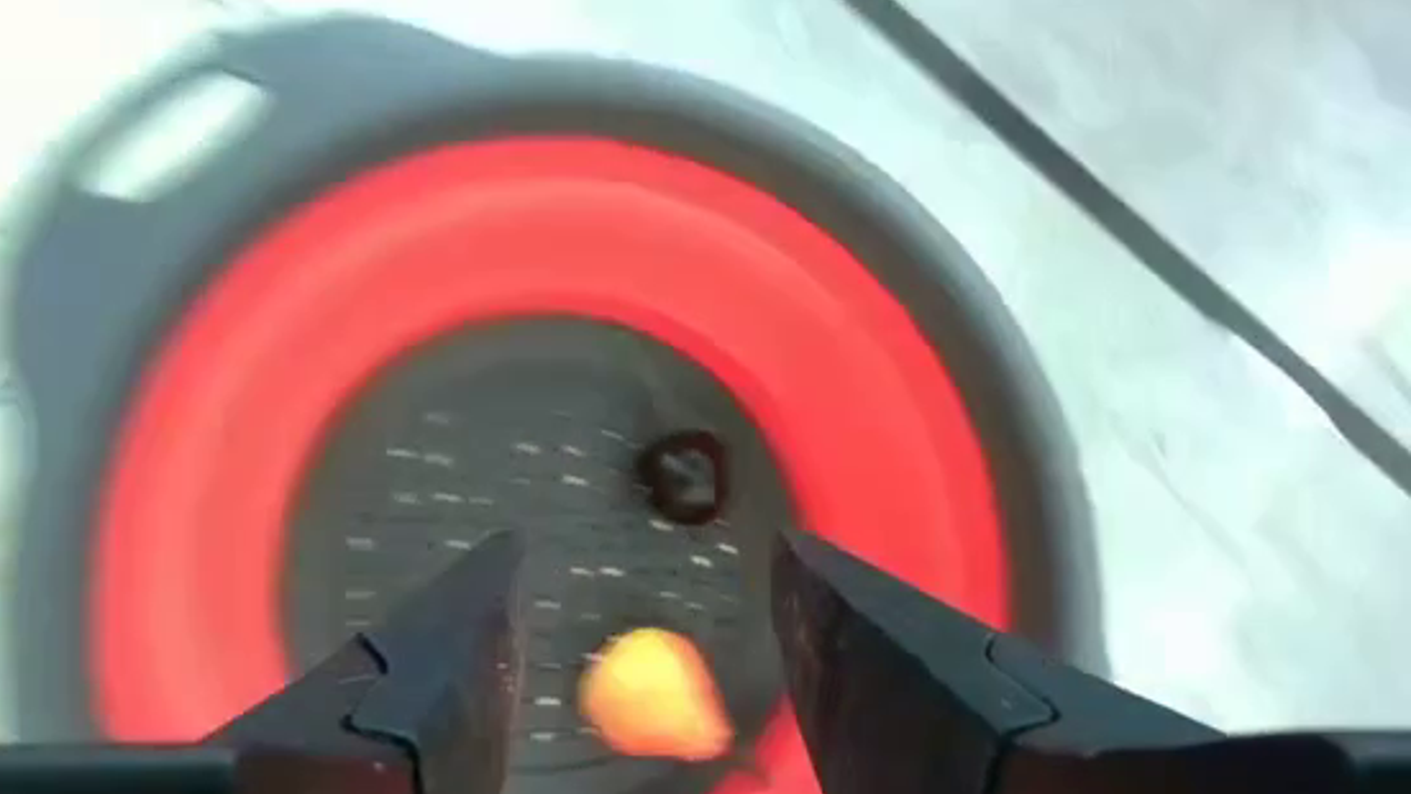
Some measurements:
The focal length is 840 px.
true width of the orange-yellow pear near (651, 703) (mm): 37
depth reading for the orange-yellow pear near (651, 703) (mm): 213
